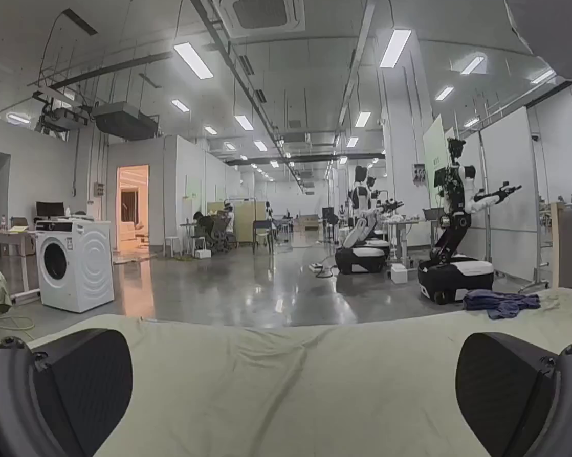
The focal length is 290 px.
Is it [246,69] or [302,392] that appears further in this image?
[246,69]

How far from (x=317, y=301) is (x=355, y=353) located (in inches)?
90.84

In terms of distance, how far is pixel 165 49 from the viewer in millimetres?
5967

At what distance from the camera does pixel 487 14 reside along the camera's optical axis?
426.9cm

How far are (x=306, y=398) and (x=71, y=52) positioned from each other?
29.299ft

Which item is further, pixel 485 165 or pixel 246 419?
pixel 485 165

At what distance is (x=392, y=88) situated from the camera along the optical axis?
6.120 m

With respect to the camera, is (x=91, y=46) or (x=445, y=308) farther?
(x=91, y=46)

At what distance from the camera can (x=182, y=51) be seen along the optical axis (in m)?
3.793

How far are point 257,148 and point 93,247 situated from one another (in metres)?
6.559

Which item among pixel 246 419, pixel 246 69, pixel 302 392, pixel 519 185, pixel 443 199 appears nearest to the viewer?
pixel 246 419

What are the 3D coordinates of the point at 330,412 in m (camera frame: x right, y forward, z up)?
(0.082, 0.495, -0.361)

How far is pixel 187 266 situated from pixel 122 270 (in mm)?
1254

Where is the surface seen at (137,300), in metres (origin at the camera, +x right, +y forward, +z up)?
(-1.667, 2.973, -0.849)

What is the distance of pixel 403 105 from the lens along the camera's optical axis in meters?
6.047

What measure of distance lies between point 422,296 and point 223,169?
694.5 centimetres

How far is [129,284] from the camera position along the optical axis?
3.745 m

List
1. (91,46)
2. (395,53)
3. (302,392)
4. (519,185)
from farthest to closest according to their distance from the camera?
(91,46), (395,53), (519,185), (302,392)

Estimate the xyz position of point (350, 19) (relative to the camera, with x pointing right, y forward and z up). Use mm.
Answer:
(1444, 5331, 4716)

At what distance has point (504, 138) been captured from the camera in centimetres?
249.5

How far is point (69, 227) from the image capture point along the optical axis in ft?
7.147

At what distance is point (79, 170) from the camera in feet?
21.685

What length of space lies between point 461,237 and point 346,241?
79.44 inches
